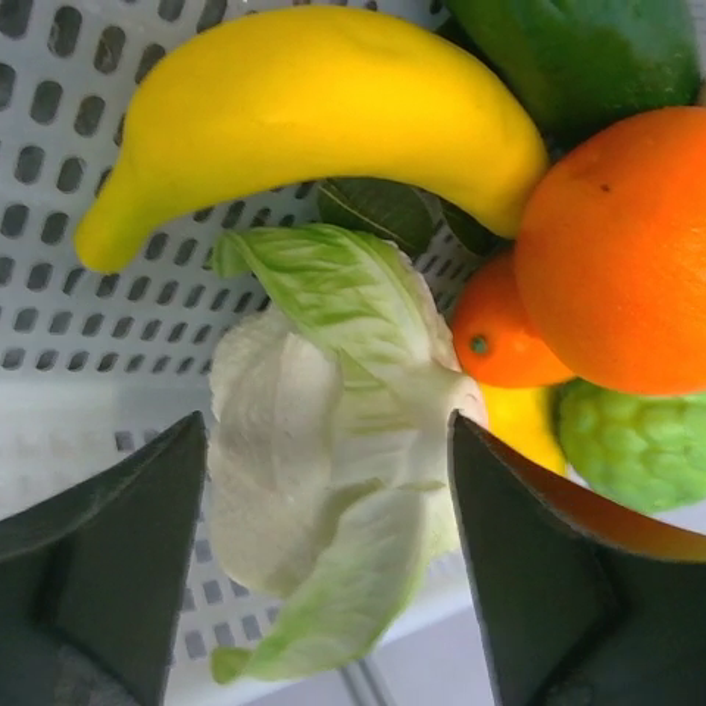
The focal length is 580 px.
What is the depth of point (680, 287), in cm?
13.1
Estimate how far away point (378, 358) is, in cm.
16.2
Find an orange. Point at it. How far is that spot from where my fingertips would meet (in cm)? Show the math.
Where the fingertips would meet: pixel (325, 434), depth ≈ 14.9 cm
Orange: pixel (661, 250), depth ≈ 13.0 cm
Ahead = object depth - fingertip depth = 13.0 - 14.9 = -1.9 cm
Right of the fingertips ≈ 7.7 cm
Down from the fingertips ≈ -4.4 cm
Distance = √(ahead² + right² + down²) = √((-1.9)² + 7.7² + (-4.4)²) = 9.1 cm
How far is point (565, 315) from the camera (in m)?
0.149
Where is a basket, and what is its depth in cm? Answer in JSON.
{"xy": [22, 368], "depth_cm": 17.7}
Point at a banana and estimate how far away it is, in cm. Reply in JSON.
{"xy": [308, 91], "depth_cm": 11.9}
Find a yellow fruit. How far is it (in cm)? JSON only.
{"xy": [519, 412], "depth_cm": 25.0}
